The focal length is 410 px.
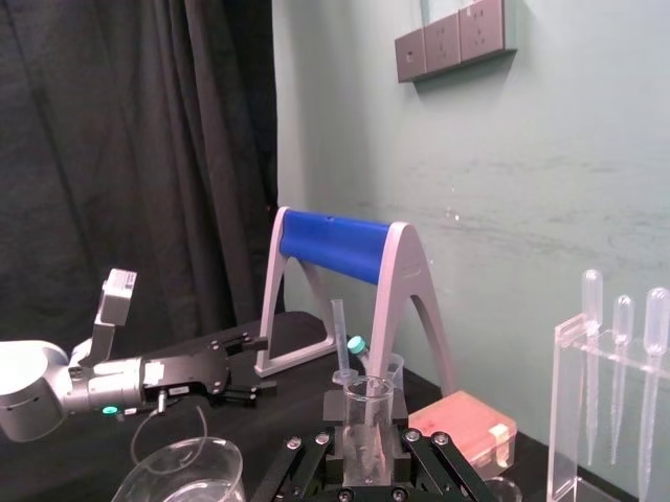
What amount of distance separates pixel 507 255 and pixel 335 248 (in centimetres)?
40.3

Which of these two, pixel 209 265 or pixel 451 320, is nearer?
pixel 451 320

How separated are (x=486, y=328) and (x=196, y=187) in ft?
2.612

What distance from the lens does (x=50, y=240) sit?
1.139 meters

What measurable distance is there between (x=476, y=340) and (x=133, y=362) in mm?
680

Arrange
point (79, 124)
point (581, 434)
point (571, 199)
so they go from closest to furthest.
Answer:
point (581, 434)
point (571, 199)
point (79, 124)

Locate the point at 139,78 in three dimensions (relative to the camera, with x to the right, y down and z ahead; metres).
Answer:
(-0.547, -0.492, 1.122)

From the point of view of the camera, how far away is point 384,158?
1.018 meters

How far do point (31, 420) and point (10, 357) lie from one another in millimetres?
72

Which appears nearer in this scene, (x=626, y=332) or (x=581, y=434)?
(x=626, y=332)

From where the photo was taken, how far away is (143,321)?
4.168 ft

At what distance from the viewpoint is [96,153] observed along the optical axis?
1.131 metres

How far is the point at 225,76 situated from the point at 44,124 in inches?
20.85

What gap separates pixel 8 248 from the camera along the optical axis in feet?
3.639

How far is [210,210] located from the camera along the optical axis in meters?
1.109

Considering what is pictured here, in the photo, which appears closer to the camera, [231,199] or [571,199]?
[571,199]

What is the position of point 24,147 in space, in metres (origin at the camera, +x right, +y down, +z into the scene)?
(-0.826, -0.289, 1.073)

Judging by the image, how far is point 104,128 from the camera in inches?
44.28

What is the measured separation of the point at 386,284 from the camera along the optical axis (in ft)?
1.439

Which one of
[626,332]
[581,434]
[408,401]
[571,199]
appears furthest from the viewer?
[571,199]

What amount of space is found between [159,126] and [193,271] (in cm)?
40.9

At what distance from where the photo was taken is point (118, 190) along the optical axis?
1171 mm

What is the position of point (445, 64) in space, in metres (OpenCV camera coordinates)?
(0.196, -0.357, 0.756)
